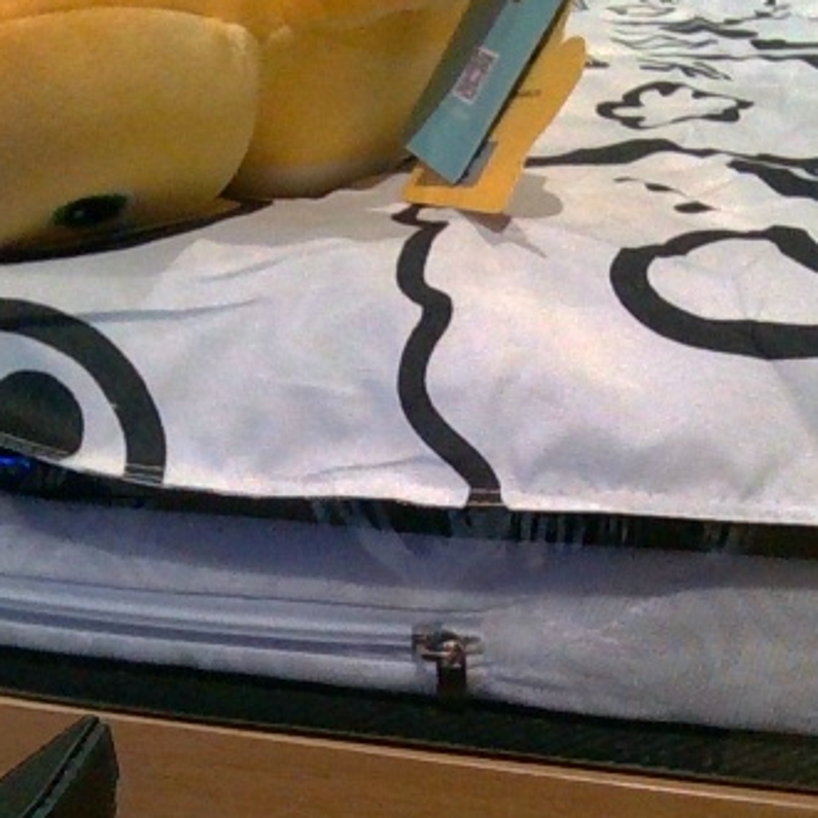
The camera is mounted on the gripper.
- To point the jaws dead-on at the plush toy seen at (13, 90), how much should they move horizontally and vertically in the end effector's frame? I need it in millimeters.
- It's 104 millimeters left and 47 millimeters up in the gripper's frame.
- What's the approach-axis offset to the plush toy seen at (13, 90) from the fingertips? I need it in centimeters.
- 15.8 centimeters.
